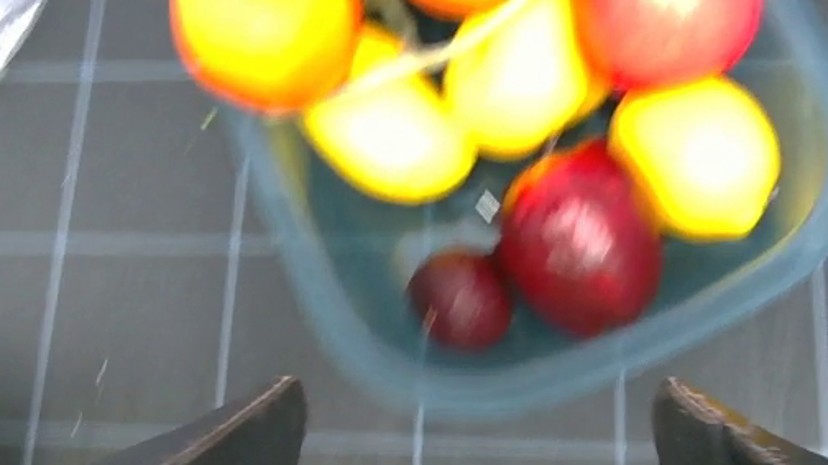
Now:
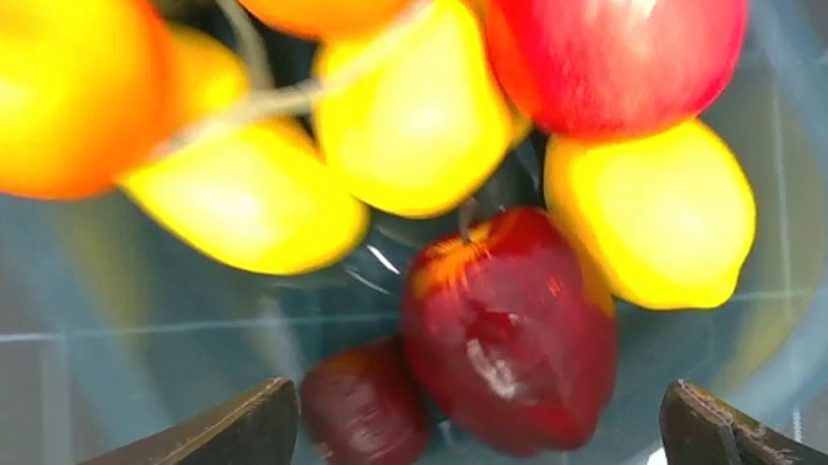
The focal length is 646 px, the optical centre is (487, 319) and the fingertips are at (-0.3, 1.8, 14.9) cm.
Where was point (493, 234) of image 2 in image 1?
[567, 155]
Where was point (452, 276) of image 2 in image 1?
[534, 183]
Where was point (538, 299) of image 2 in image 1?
[596, 201]
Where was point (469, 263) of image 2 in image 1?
[547, 173]
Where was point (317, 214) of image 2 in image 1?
[438, 151]
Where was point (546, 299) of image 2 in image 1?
[602, 202]
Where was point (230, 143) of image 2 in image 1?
[384, 92]
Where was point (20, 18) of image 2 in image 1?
out of view
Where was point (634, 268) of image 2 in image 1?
[674, 191]
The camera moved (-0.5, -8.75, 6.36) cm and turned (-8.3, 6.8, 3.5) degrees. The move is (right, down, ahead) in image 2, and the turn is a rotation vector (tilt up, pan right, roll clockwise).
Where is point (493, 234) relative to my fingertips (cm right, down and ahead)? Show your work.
Same point in image 1: (567, 155)
Lens distortion: small
With the camera's turn undone = (567, 155) rotated by (8.3, -6.8, -3.5) degrees = (478, 50)
Shift in y = 50 - 234 = -184 px
Pixels from centre = 50 - 319 = -269 px
Depth = (focal length * move down - pixels from centre * move ahead) / shift = (646 * (-8.75) - (-269) * 6.36) / (-184) = (-5652.5 - (-1710.84)) / (-184) = -3941.66 / (-184) = 21.4 cm
Right of the camera = (x - centre x) * depth / focal length = (493 - 487) * 21.4 / 646 = 0.2 cm
Down from the camera = (y - centre y) * depth / focal length = (234 - 319) * 21.4 / 646 = -2.8 cm
Offset = (right, down, depth) - fingertips = (0.2, -2.8, 21.4) - (-0.3, 1.8, 14.9) = (0.5, -4.6, 6.5) cm
Is that point where the fingertips would close? no
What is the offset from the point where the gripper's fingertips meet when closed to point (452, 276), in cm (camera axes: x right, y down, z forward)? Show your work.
Same point in image 1: (534, 183)
Lens distortion: small
With the camera's turn undone = (534, 183) rotated by (8.3, -6.8, -3.5) degrees = (446, 81)
Shift in y = 81 - 276 = -195 px
Pixels from centre = 81 - 319 = -238 px
Depth = (focal length * move down - pixels from centre * move ahead) / shift = (646 * (-8.75) - (-238) * 6.36) / (-195) = (-5652.5 - (-1513.68)) / (-195) = -4138.82 / (-195) = 21.2 cm
Right of the camera = (x - centre x) * depth / focal length = (452 - 487) * 21.2 / 646 = -1.1 cm
Down from the camera = (y - centre y) * depth / focal length = (276 - 319) * 21.2 / 646 = -1.4 cm
Offset = (right, down, depth) - fingertips = (-1.1, -1.4, 21.2) - (-0.3, 1.8, 14.9) = (-0.8, -3.2, 6.3) cm
Is that point where the fingertips would close? no
